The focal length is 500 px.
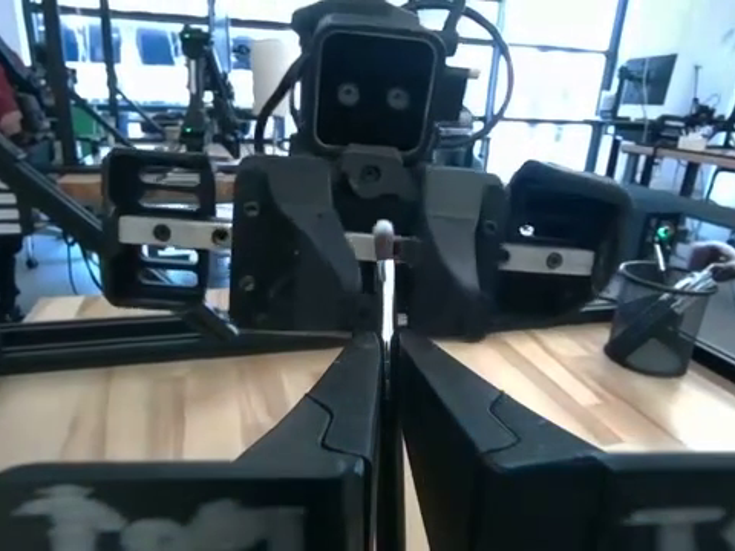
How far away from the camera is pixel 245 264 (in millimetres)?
158

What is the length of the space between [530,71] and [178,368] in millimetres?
4944

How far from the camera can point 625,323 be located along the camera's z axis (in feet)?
1.752

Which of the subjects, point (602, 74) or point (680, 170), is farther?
point (602, 74)

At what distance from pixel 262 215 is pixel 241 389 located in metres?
0.330

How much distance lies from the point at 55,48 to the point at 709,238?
11.926 ft

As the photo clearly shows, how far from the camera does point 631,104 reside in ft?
12.343

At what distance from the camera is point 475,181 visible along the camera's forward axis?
0.530ft

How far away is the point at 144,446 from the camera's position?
0.372 meters

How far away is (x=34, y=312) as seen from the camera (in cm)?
54.7

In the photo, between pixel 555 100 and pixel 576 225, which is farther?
pixel 555 100

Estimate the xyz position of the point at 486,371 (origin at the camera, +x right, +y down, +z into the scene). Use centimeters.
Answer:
(11.9, 9.6, 50.7)

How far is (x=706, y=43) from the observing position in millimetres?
3712

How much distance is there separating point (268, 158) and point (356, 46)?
0.060 metres

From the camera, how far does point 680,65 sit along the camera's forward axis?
375.3 cm

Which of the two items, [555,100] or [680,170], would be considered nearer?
[680,170]

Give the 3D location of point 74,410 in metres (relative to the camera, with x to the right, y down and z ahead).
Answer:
(-0.243, 0.112, 0.402)
